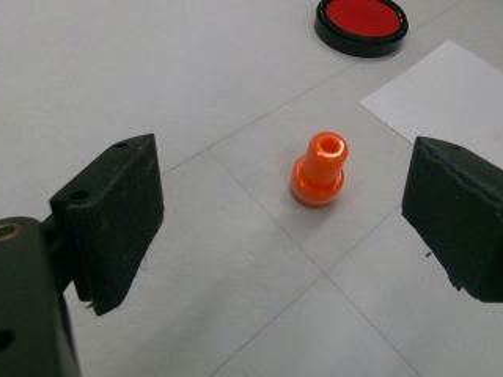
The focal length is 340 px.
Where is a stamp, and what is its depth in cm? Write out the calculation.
Pixel: (318, 170)
Endpoints: (298, 159), (343, 181)
Apparent size = sqrt((343 - 298)^2 + (181 - 159)^2) = 50 px
Real size ≈ 2.5 cm
Distance from the camera = focal length * real size / apparent size = 340 * 2.5 / 50 = 17.0 cm
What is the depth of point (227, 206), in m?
0.171
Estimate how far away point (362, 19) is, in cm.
24.8
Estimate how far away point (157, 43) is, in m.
0.236
